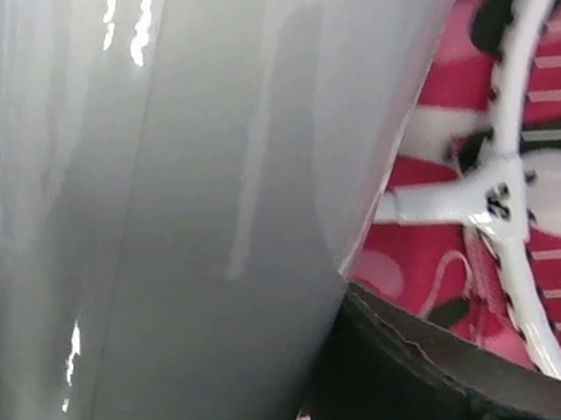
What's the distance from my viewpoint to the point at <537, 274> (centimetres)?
18.3 centimetres

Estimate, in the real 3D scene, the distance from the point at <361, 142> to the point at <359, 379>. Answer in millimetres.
41 millimetres

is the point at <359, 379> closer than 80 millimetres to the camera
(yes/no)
No

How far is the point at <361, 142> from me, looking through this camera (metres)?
0.087 metres

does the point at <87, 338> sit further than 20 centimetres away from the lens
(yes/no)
No

